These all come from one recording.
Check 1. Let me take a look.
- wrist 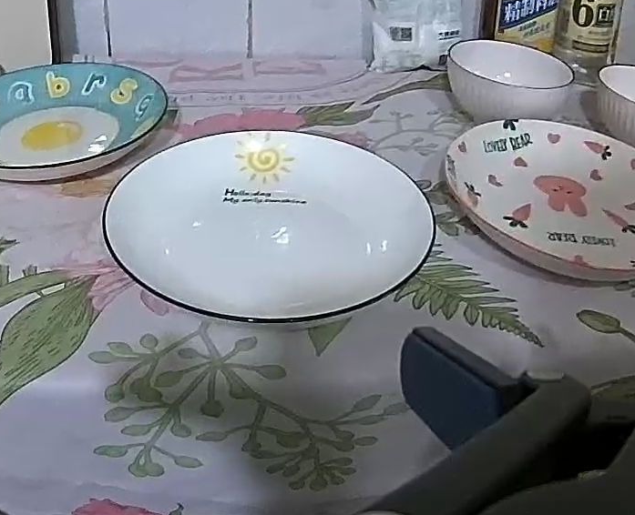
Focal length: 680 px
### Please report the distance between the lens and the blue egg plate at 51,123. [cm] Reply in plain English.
About 55 cm.

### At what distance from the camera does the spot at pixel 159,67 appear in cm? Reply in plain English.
I'd say 67 cm.

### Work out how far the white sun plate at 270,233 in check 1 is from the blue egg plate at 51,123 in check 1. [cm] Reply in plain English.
24 cm or so.

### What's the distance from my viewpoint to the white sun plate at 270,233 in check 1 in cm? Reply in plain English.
Somewhere near 45 cm.

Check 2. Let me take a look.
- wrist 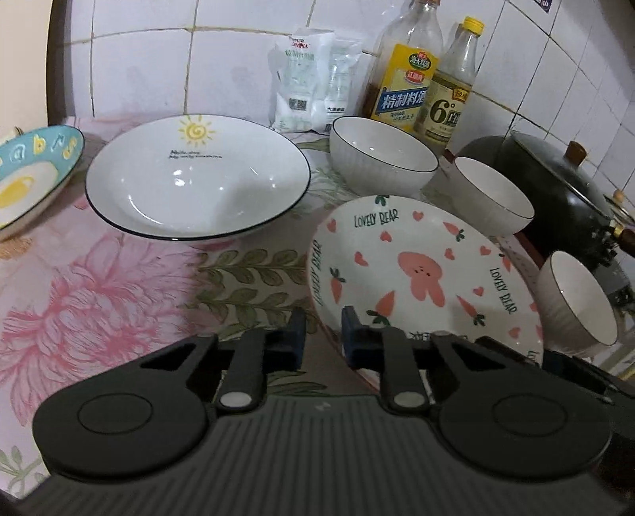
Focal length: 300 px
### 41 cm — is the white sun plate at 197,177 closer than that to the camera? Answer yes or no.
yes

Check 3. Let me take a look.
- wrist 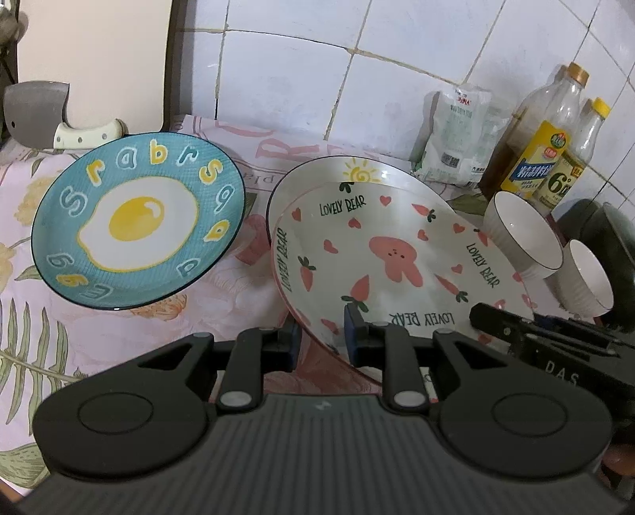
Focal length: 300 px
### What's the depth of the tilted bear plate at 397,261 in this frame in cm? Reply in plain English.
The depth is 23 cm.

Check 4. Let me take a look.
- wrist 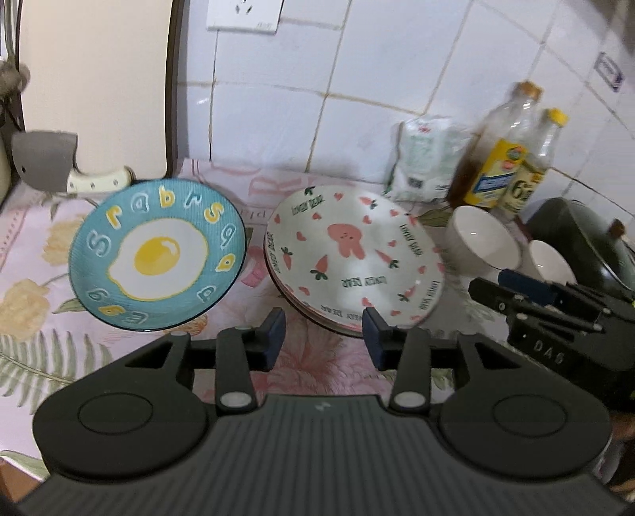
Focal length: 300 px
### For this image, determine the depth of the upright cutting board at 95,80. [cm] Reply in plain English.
I'd estimate 25 cm.

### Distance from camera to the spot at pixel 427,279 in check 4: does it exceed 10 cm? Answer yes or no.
yes

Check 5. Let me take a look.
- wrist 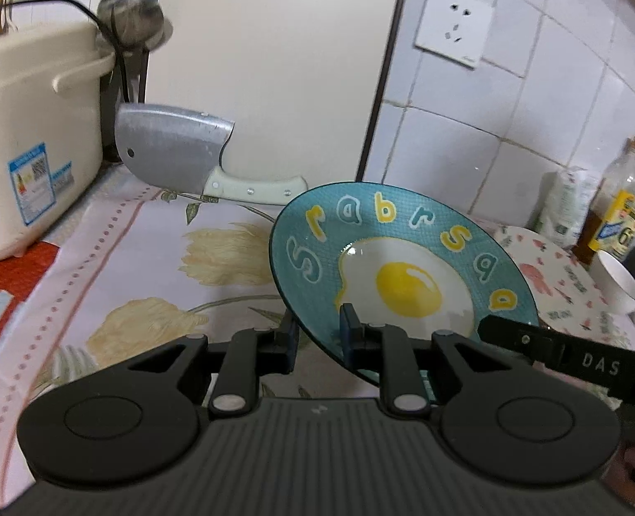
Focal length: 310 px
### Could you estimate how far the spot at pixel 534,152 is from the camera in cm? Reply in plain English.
Roughly 36 cm from the viewpoint.

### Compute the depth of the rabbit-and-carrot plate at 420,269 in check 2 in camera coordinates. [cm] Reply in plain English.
Close to 24 cm.

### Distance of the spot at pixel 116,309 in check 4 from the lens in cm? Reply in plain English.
I'd say 23 cm.

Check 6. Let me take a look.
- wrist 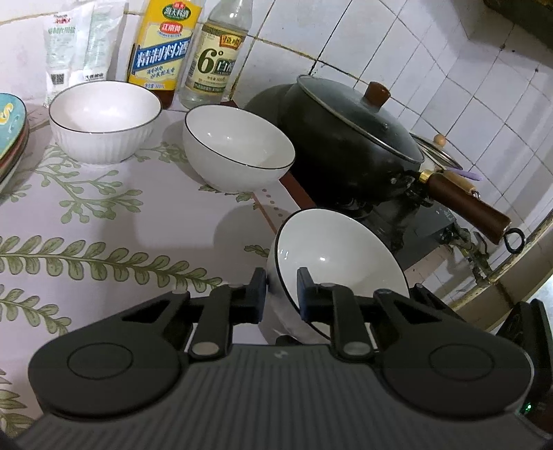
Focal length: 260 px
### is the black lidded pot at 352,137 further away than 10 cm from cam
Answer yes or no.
yes

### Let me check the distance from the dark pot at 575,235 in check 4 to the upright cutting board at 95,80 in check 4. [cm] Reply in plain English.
About 80 cm apart.

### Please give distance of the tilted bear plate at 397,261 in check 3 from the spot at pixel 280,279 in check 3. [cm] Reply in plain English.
Approximately 11 cm.

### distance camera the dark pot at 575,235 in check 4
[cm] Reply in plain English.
Around 40 cm.

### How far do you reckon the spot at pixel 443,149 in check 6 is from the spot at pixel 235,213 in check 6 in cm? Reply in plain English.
approx 64 cm

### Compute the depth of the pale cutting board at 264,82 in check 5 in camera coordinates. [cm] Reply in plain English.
That's 29 cm.

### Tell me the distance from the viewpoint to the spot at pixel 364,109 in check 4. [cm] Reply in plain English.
Around 38 cm.

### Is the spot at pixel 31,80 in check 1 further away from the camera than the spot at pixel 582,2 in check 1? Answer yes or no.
no

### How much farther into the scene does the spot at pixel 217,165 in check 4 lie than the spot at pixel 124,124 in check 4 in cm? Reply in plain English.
11 cm, approximately.

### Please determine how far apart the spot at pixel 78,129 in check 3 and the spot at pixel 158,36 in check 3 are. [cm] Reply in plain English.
Estimated: 17 cm.

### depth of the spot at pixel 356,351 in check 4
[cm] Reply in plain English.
It's roughly 28 cm from the lens.

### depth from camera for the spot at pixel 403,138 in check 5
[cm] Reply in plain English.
Estimated at 37 cm.

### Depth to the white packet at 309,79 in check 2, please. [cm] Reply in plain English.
Estimated at 34 cm.

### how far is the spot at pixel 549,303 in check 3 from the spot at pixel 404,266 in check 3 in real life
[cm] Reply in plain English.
My estimate is 25 cm.

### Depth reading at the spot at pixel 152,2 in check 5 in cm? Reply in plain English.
Maybe 21 cm.

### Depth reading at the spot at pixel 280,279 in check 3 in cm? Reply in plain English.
Approximately 15 cm.

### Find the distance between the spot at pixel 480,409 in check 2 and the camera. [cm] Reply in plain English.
I'd estimate 5 cm.

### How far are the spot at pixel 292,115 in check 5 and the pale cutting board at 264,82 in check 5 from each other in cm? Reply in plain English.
Looks like 5 cm.

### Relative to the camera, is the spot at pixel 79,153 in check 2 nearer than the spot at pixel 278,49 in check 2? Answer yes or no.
yes

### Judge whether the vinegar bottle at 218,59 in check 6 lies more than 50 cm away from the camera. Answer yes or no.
no

